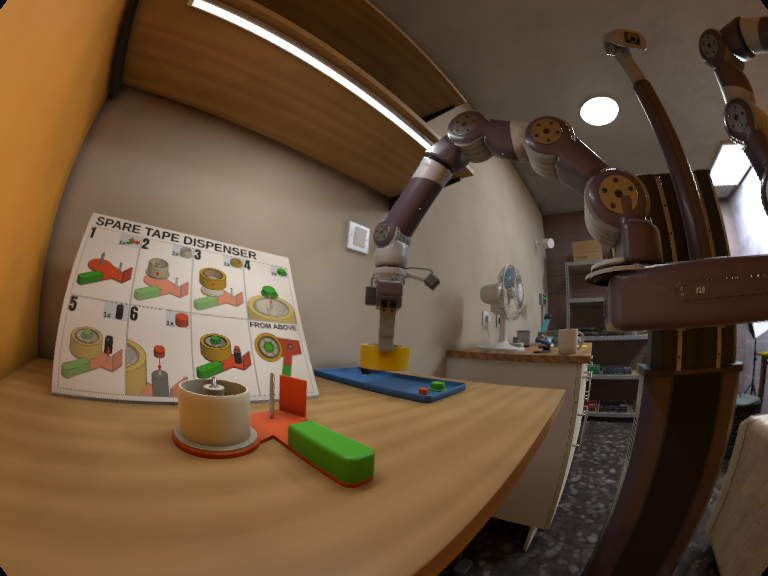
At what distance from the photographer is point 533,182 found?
2.689 metres

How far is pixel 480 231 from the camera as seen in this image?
5.212ft

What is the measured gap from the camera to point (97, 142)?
30.8 centimetres

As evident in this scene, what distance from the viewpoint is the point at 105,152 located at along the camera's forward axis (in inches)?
12.89

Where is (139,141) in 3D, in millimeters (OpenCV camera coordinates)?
(-508, -304, 383)

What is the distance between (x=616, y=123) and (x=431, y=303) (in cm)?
219.5

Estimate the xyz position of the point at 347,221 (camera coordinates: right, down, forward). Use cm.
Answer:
(-10.8, -19.6, 82.3)

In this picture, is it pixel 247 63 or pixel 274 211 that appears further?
pixel 274 211

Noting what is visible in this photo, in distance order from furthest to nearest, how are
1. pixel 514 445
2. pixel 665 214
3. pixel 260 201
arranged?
pixel 260 201
pixel 665 214
pixel 514 445

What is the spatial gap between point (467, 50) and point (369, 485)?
197.8 cm

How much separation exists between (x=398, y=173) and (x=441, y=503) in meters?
0.811

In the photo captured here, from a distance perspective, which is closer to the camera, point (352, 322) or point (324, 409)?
point (324, 409)

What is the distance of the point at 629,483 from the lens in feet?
1.067

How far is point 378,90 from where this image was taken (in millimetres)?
474

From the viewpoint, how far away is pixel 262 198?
0.619 metres

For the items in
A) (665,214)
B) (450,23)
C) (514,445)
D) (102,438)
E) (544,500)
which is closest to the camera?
(102,438)

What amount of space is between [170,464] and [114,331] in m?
0.233

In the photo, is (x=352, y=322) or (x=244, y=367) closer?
(x=244, y=367)

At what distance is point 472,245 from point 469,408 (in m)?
1.184

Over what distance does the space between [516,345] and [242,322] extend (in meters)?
1.094

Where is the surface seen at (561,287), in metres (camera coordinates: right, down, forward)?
(2.290, -0.006, 3.202)

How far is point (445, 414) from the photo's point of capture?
399 millimetres

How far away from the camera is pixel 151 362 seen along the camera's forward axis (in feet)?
0.929
